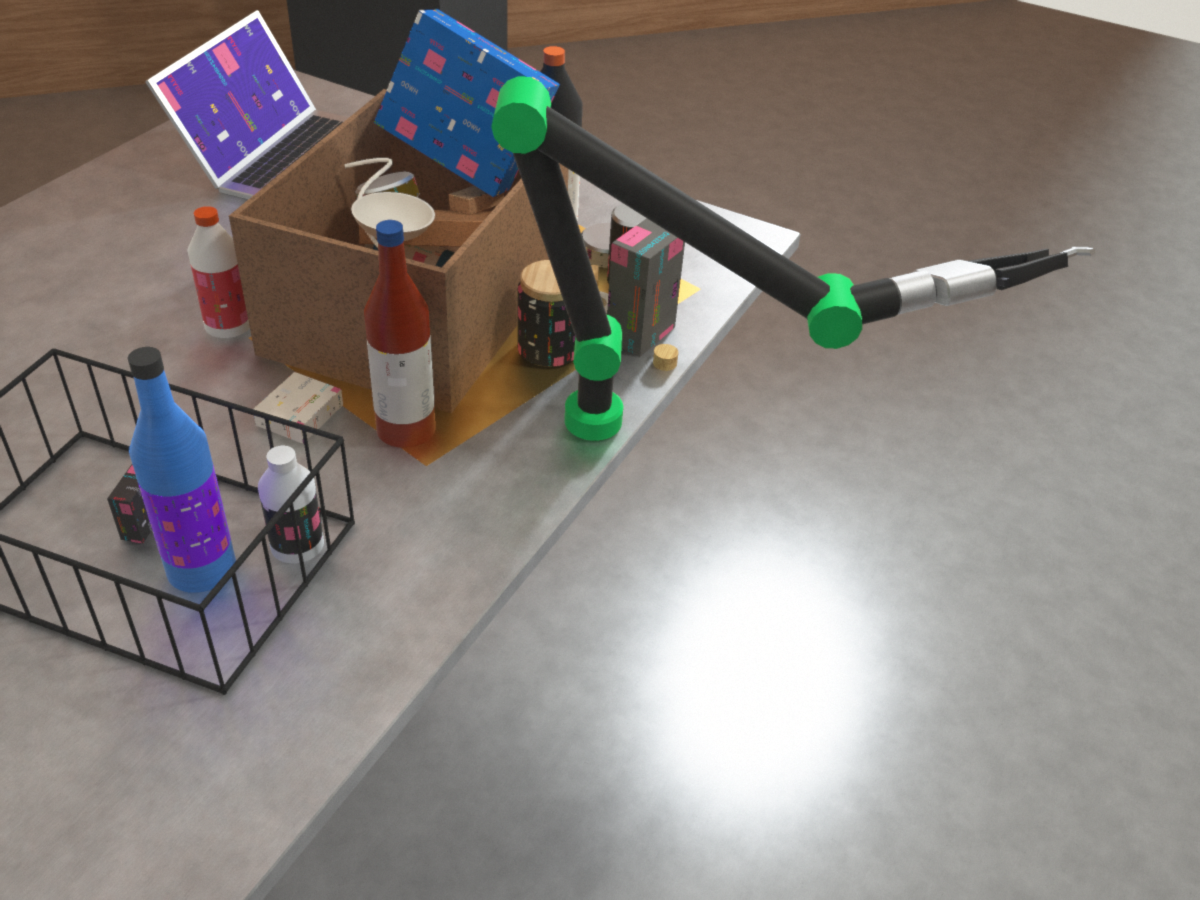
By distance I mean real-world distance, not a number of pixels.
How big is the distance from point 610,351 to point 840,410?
176.3 centimetres

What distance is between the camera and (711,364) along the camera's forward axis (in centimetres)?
316.1

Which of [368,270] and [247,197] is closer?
[368,270]

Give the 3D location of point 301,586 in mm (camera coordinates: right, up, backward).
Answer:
(-332, -152, -1275)

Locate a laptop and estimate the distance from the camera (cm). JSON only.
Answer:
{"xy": [241, 108], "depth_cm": 195.1}

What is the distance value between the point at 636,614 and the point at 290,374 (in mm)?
1157

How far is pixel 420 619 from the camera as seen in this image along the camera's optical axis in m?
1.26

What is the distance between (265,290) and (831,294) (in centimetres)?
73.3

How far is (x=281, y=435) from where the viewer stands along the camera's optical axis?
146.6cm

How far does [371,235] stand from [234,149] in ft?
1.76

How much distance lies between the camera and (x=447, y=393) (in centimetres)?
149.5

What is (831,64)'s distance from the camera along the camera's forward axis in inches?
183.79

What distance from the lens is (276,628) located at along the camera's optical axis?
4.070 ft

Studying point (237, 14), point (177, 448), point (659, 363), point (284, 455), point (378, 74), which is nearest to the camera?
point (177, 448)

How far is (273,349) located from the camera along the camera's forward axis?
156.4 centimetres

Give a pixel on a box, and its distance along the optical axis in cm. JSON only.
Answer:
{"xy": [300, 405], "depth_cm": 146.9}

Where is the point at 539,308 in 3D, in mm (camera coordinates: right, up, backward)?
(-80, 188, -1527)

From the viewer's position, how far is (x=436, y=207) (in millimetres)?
1811

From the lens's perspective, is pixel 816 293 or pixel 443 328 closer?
pixel 816 293
